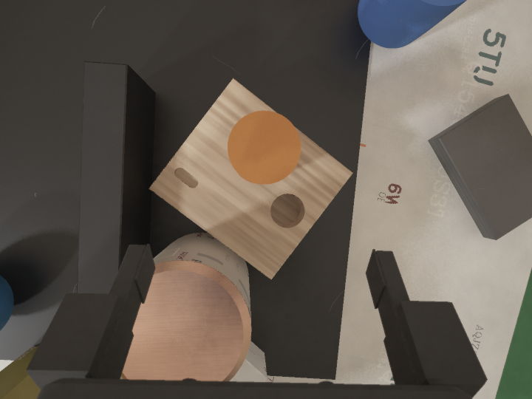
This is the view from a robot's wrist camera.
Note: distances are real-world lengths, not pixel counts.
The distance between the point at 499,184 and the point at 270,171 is 21cm.
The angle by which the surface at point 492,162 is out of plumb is 90°.
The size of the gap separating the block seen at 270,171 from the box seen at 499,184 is 8cm.
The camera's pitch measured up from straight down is 4°.
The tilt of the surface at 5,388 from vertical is 0°.
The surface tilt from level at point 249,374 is 0°.
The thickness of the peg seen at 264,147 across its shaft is 4cm.
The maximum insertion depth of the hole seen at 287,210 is 2cm.
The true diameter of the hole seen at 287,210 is 2cm.
